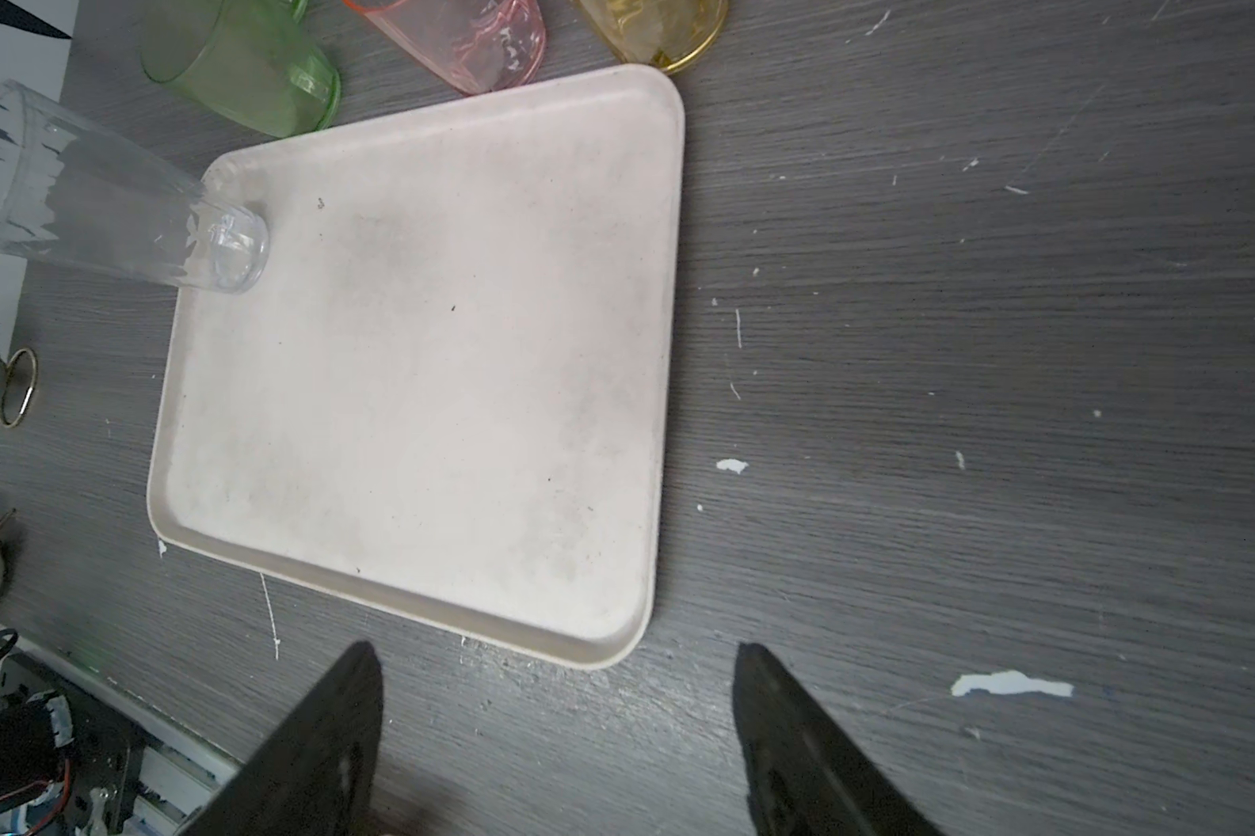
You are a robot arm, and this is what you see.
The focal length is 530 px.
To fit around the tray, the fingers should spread 27.2 cm.
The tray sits 30.5 cm from the camera.
